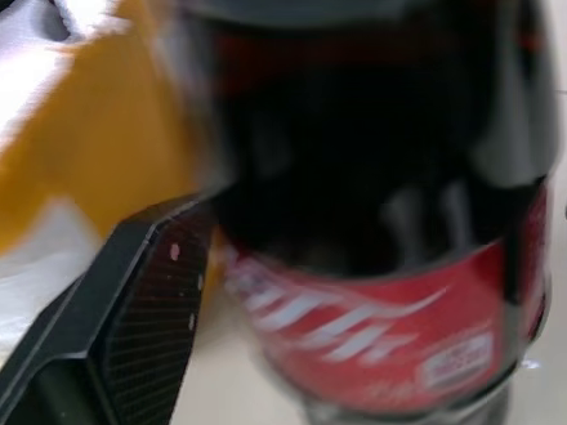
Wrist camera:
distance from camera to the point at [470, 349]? 7.8 cm.
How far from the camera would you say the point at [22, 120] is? 8.9 cm.
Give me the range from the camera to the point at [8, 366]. 5.9 cm.
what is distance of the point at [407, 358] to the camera 7.5 cm.
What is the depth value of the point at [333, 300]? 7.0 cm.
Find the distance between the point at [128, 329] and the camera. 6.5 cm.
